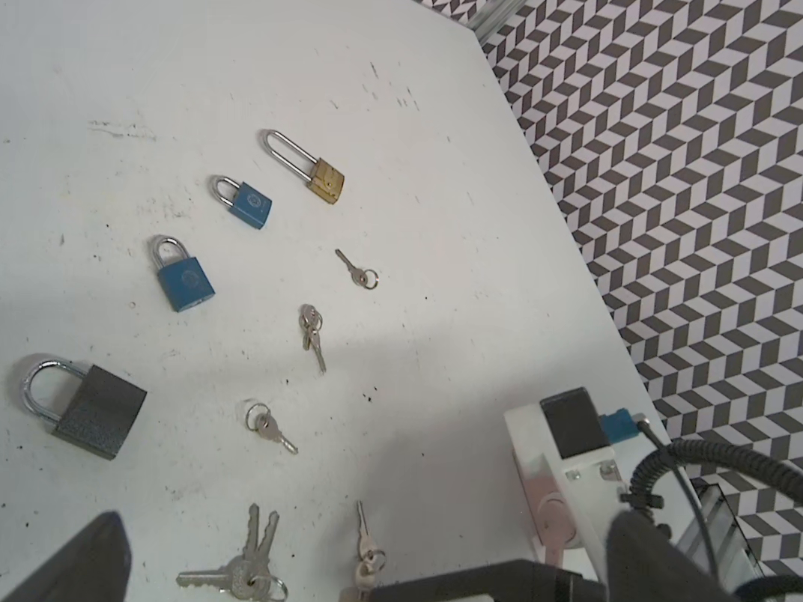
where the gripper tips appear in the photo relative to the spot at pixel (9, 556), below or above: above
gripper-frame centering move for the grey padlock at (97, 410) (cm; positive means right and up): [-11.8, -7.6]
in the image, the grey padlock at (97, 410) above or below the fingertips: above
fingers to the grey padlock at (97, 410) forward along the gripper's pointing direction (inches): 4.5
